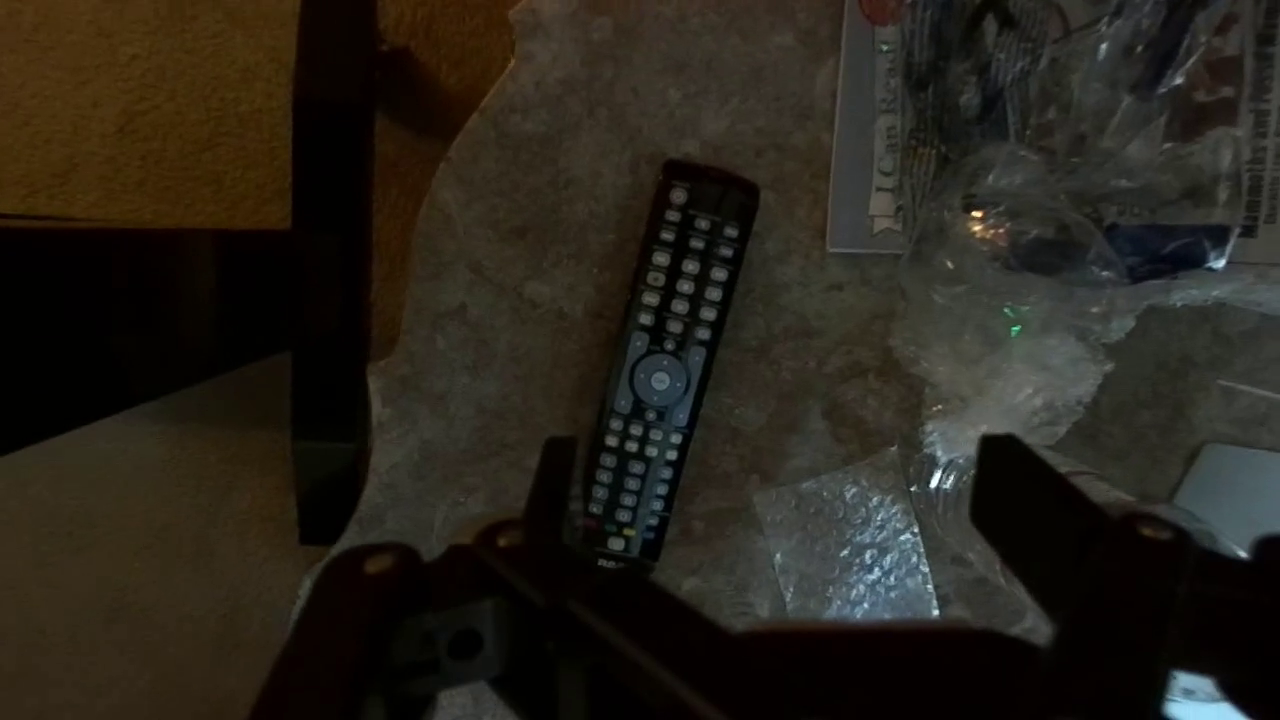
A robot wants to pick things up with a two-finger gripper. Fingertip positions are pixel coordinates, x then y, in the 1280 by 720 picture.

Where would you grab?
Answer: [[591, 345], [723, 378]]

